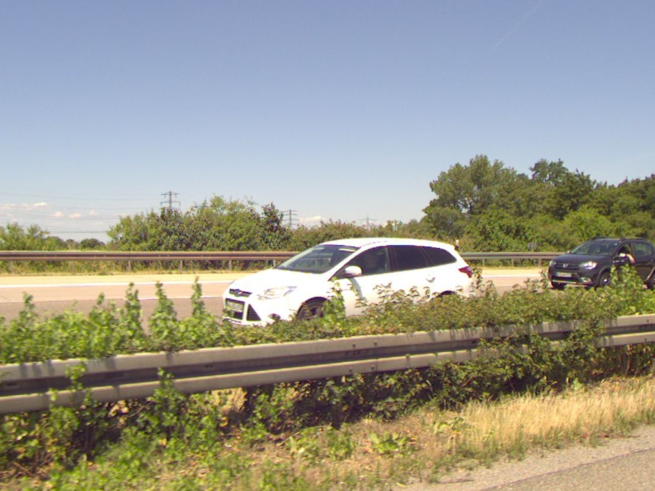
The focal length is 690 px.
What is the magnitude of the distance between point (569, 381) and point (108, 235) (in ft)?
73.3

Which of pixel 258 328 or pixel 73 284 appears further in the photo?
pixel 73 284

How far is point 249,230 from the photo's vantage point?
2849cm

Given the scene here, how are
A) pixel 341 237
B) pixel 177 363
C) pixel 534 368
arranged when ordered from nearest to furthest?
pixel 177 363 → pixel 534 368 → pixel 341 237

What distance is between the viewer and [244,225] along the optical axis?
2867cm

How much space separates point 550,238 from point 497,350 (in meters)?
36.4

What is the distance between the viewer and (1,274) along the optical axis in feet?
60.8

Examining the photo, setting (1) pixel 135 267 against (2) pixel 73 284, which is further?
(1) pixel 135 267

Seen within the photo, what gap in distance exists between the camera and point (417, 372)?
6091mm

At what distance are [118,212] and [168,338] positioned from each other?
23787mm

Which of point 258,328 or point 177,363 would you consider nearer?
point 177,363

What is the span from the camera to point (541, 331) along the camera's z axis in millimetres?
6840

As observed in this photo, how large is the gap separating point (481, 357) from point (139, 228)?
21865mm

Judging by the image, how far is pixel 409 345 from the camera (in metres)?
5.93

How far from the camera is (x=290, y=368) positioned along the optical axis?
5.14m

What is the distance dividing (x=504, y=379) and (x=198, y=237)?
21.5 metres

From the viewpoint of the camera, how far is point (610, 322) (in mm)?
7651

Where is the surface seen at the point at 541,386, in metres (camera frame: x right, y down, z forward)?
(1.91, 1.22, 6.50)

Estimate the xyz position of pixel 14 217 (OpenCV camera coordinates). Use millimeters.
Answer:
(-11430, -987, 23997)

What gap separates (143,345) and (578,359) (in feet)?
15.5

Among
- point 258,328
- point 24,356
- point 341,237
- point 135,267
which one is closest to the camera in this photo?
point 24,356

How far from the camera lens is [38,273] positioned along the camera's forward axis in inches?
767

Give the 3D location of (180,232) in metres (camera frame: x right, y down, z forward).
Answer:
(-5.96, -0.50, 27.26)
